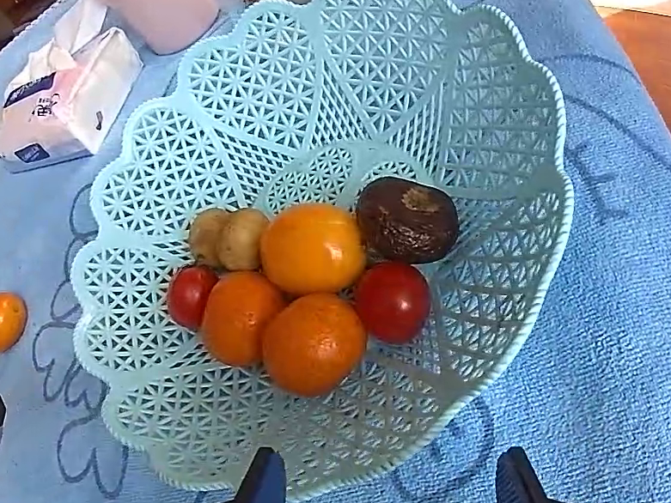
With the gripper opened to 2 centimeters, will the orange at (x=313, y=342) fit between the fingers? No.
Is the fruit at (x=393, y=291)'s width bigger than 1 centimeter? Yes.
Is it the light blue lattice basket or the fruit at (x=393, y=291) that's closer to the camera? The fruit.
